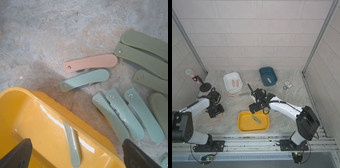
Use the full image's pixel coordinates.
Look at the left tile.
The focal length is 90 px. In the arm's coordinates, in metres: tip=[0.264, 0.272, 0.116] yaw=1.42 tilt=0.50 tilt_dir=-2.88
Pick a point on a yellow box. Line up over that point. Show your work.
Yellow box: at (10, 116)
Going straight down, the gripper lands at: (87, 114)
Error right in the image ≈ -0.162 m
Error up in the image ≈ -0.006 m
Image right, in the arm's axes = (cos(yaw), sin(yaw)) = (cos(1.42), sin(1.42)) = (0.150, 0.989)
Image up, in the arm's axes = (-sin(yaw), cos(yaw)) = (-0.989, 0.150)
Move = error right × image right + error up × image up = -0.162 × (0.150, 0.989) + (-0.006) × (-0.989, 0.150) = (-0.018, -0.161) m
Goal = tip + move = (0.264, 0.272) + (-0.018, -0.161) = (0.246, 0.111) m
Length of the move = √((-0.018)² + (-0.161)²) = 0.162 m
Lined up to begin with (within 0.02 m)? 0.162 ≥ 0.02, so no
